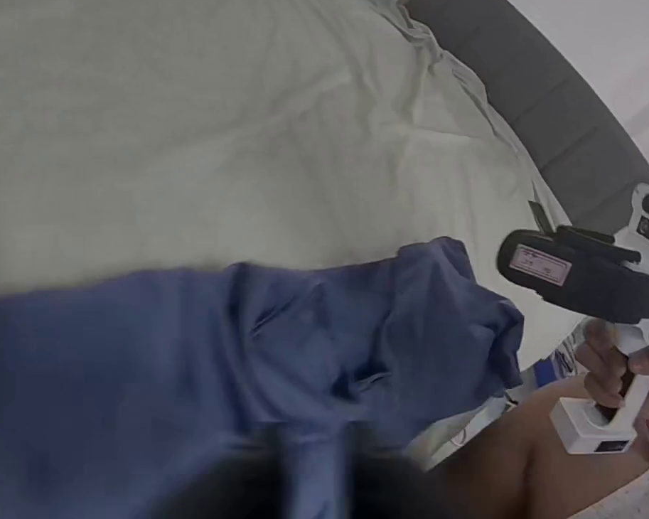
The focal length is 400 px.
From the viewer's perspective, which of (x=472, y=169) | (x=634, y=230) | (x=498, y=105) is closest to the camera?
(x=634, y=230)

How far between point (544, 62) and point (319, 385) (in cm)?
110.3

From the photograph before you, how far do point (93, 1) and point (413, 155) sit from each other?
43.3 centimetres

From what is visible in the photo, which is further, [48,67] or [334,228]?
[334,228]

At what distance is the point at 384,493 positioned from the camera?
0.236 ft

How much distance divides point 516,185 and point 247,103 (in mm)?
695

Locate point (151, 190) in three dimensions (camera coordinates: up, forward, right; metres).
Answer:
(0.043, 0.236, -0.108)

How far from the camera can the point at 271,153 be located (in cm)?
33.6

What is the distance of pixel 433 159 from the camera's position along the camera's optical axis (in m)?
0.585

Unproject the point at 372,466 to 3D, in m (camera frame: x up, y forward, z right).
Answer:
(-0.045, 0.081, 0.011)

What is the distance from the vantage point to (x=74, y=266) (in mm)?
181

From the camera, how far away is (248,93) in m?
0.359

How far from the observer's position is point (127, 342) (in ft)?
0.596

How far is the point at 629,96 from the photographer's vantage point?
2905 mm

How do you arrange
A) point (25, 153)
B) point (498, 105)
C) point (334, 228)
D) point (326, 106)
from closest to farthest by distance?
point (25, 153), point (334, 228), point (326, 106), point (498, 105)

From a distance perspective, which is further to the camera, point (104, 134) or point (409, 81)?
point (409, 81)

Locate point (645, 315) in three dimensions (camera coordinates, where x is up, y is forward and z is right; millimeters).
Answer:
(-40, 222, 222)

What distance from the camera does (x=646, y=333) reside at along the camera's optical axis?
0.756ft

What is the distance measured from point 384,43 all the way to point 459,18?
0.541m

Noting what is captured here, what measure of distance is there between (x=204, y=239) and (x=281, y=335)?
0.255 ft

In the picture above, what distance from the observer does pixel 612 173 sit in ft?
2.695

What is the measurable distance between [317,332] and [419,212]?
0.277 m
